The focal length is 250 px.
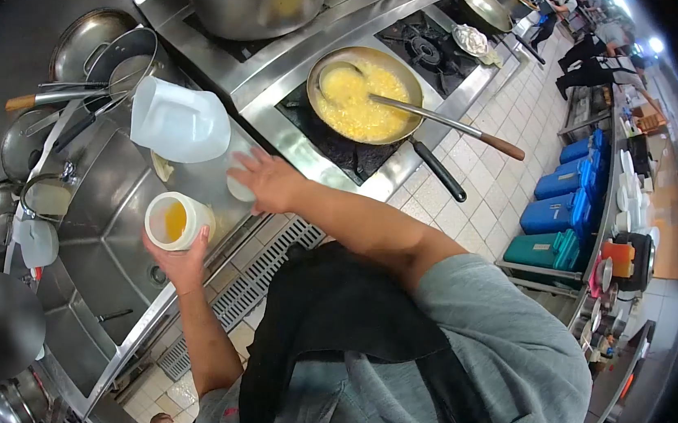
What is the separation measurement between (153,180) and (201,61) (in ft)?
1.803

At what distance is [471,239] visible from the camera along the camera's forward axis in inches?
58.11

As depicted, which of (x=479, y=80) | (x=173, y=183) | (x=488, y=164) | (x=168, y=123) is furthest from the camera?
(x=488, y=164)

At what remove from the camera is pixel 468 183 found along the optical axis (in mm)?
1496

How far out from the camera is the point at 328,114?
560mm

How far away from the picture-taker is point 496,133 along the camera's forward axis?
5.258 feet

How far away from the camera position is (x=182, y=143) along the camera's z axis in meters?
0.388

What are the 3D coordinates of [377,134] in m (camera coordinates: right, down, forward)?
(0.093, -0.182, 0.571)

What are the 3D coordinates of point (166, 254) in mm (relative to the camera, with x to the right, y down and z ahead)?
(-276, 69, 332)

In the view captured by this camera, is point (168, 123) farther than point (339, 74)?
No

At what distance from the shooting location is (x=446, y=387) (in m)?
0.135

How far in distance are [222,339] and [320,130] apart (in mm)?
518

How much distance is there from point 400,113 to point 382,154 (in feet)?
0.386

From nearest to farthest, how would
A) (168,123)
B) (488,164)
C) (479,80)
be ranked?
1. (168,123)
2. (479,80)
3. (488,164)

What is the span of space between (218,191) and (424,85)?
2.104ft

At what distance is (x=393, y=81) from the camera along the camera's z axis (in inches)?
23.02

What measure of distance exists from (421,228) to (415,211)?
1.209 metres

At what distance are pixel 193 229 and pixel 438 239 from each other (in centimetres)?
34.8

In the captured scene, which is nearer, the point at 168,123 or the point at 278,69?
the point at 168,123

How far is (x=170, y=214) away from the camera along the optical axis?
0.397m

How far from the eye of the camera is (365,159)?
2.011ft

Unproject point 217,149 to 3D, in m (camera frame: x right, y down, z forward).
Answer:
(-0.256, -0.135, 0.478)
